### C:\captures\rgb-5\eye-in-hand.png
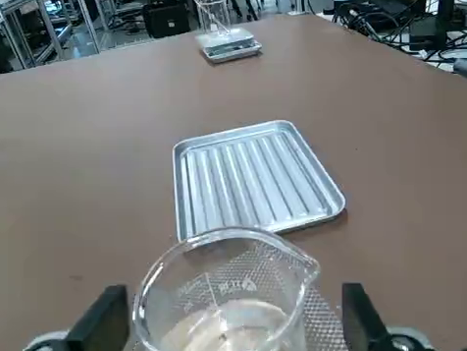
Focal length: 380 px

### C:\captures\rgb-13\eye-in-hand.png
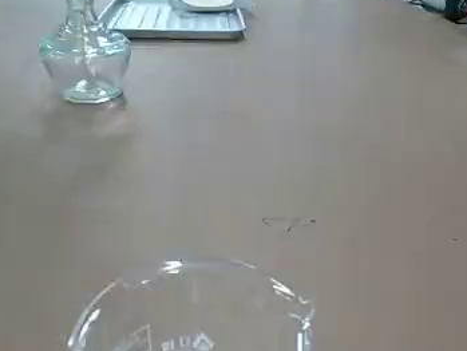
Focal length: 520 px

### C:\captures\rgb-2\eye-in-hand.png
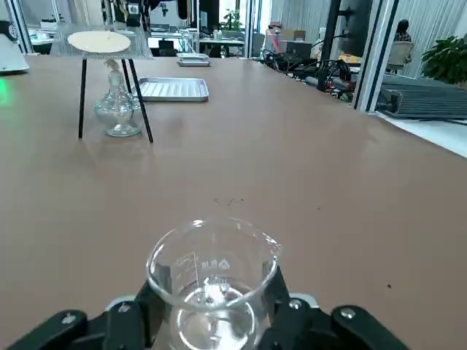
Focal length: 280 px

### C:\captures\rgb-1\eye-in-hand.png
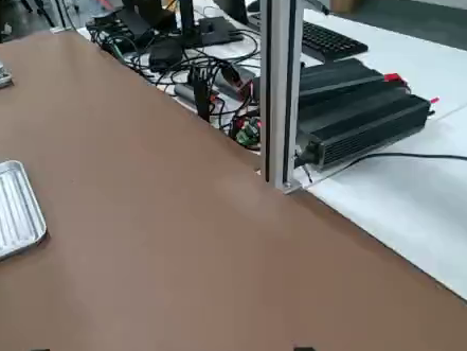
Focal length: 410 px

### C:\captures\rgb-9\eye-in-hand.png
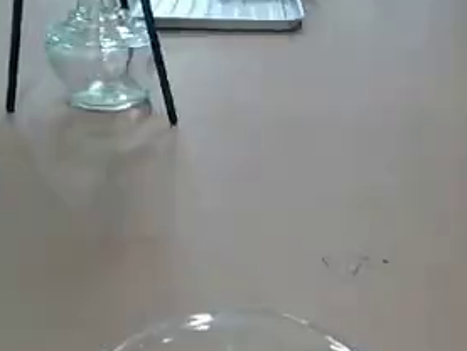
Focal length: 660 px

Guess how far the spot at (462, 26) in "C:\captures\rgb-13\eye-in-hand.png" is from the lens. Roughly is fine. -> about 33 in
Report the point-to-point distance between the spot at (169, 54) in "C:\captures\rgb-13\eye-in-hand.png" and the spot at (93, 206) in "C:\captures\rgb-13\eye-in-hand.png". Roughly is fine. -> about 14 in
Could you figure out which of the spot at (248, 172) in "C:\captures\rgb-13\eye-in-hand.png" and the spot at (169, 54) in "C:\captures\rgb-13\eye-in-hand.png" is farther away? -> the spot at (169, 54) in "C:\captures\rgb-13\eye-in-hand.png"
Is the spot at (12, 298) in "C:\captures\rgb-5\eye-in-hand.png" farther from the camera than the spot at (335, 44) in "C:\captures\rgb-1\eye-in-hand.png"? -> no
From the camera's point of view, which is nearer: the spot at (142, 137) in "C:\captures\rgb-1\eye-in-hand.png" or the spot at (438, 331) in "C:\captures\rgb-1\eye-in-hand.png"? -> the spot at (438, 331) in "C:\captures\rgb-1\eye-in-hand.png"
